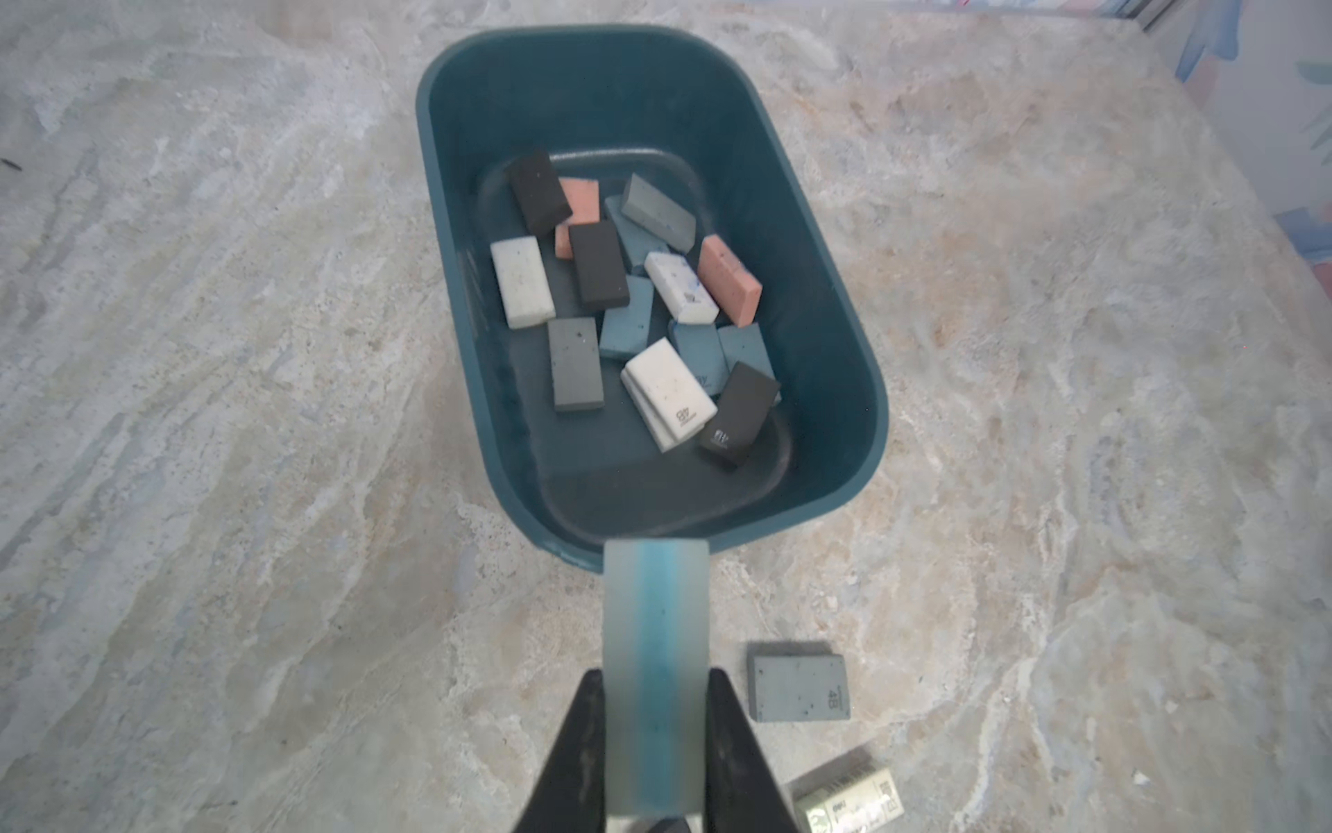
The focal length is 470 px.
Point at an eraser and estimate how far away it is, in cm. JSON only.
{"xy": [654, 613], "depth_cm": 8.9}
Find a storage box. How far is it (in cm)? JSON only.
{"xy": [505, 94], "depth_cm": 24.0}
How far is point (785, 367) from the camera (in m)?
0.249
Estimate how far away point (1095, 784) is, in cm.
22.7
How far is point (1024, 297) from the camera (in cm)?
32.2
